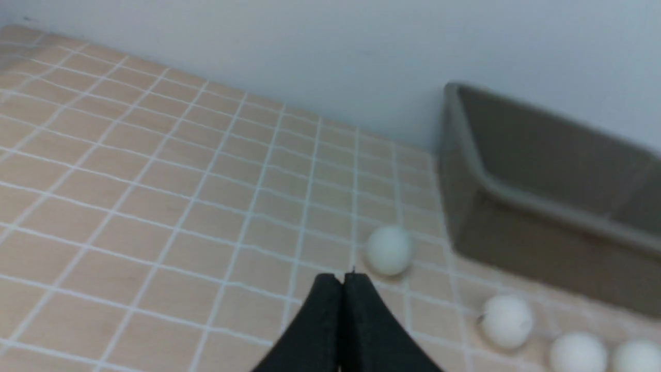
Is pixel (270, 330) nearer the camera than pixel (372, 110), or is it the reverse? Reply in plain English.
It looks like pixel (270, 330) is nearer.

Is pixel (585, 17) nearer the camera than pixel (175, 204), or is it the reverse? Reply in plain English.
It looks like pixel (175, 204) is nearer.

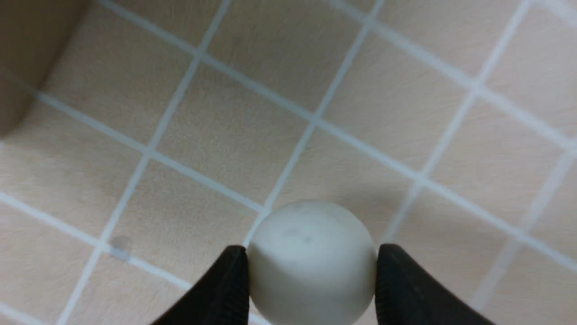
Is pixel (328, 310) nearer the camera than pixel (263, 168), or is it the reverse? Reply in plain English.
It looks like pixel (328, 310) is nearer.

